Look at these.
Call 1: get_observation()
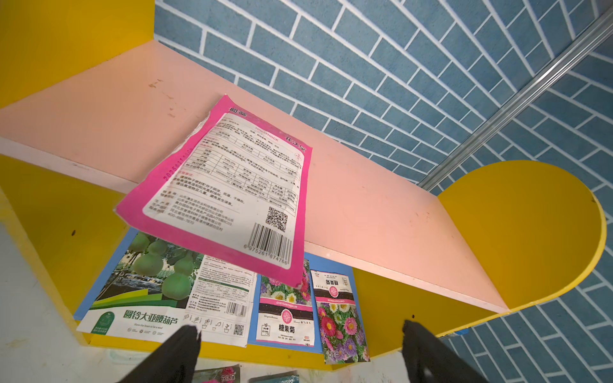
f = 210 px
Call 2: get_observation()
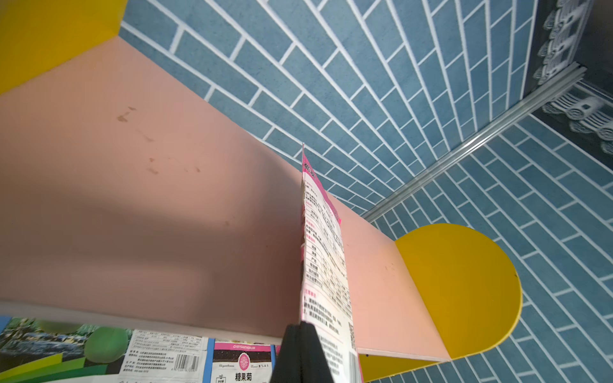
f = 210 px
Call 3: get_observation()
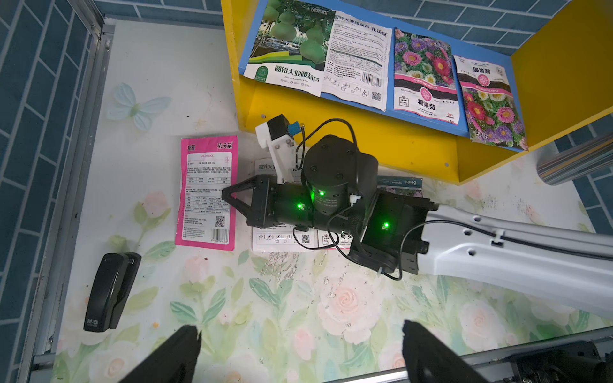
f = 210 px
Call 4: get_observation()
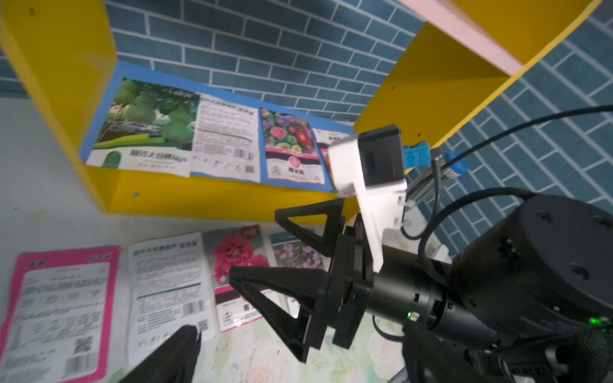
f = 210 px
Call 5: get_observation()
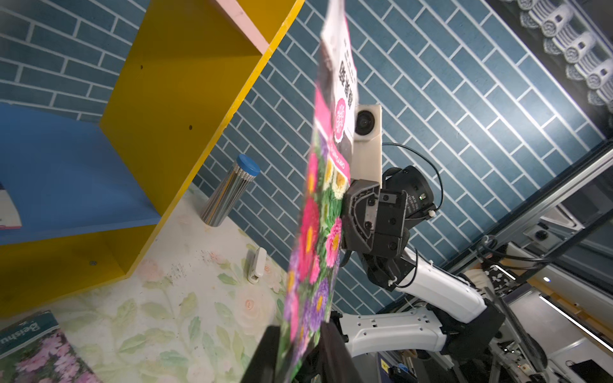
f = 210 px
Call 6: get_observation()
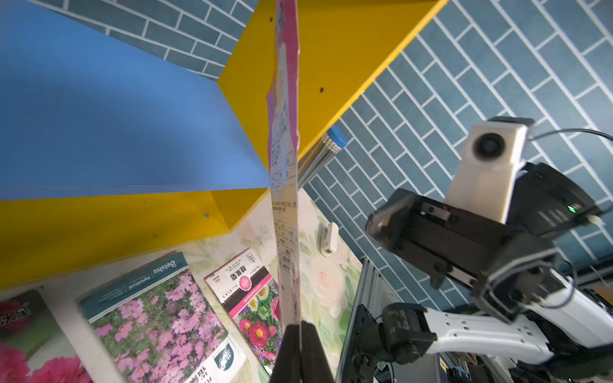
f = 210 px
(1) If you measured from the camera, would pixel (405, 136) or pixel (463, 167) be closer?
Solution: pixel (463, 167)
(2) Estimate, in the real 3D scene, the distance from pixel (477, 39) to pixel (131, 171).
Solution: 0.694 m
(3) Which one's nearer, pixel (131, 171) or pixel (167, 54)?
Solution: pixel (131, 171)
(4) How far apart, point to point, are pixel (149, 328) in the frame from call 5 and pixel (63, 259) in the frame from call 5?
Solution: 0.158 m
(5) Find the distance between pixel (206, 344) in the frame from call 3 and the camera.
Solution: 0.334 m
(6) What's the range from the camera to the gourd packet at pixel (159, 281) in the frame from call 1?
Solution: 0.333 m
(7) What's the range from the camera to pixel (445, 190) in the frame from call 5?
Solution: 0.619 m
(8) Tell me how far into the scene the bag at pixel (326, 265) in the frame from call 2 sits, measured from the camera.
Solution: 0.141 m
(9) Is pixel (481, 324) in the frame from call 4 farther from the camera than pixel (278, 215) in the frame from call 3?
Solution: no
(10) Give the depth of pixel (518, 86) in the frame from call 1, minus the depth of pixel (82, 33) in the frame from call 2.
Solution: 0.425 m
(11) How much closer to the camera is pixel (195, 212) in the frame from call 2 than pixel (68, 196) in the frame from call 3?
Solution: 0.235 m
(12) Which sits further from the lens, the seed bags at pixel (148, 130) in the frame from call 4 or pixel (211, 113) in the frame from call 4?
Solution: pixel (211, 113) in the frame from call 4
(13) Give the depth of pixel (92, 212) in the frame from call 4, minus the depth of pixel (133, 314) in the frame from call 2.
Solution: 0.275 m
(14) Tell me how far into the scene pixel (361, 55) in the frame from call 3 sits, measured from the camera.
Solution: 0.353 m
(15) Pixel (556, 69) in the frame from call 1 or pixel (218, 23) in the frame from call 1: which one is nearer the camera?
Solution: pixel (218, 23) in the frame from call 1
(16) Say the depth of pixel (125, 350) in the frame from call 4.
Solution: 0.299 m
